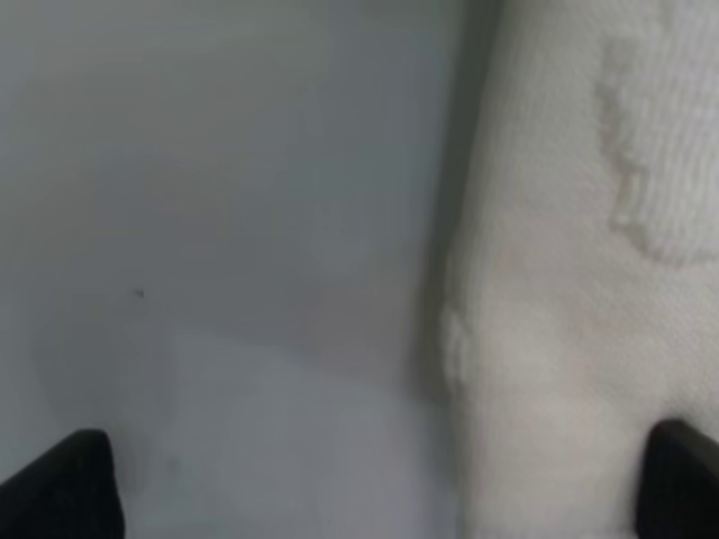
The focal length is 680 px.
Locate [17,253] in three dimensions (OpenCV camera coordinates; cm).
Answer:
(-5.9, -0.3, 11.8)

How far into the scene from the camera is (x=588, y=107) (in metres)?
0.09

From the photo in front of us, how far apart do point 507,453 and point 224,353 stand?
51mm

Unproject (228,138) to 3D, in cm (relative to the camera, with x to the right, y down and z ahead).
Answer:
(-2.1, -2.0, 10.6)

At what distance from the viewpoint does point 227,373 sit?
122mm

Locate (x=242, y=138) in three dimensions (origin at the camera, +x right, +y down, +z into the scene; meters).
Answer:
(-0.019, -0.020, 0.105)

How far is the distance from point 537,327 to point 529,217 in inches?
0.68

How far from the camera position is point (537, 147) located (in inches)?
3.72

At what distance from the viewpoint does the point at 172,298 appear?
0.387ft

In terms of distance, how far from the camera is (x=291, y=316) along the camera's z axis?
0.382ft

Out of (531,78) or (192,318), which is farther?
(192,318)

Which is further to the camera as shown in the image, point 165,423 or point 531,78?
point 165,423

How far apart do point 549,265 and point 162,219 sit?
6.2cm

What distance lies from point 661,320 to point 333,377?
0.05 m

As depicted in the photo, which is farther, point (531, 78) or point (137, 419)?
point (137, 419)

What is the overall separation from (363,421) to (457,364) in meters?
0.03

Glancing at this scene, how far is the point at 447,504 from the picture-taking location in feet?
0.42

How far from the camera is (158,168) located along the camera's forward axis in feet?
0.36

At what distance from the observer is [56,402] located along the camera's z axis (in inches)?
5.07

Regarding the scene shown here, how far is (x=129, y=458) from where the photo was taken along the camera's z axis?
0.430ft
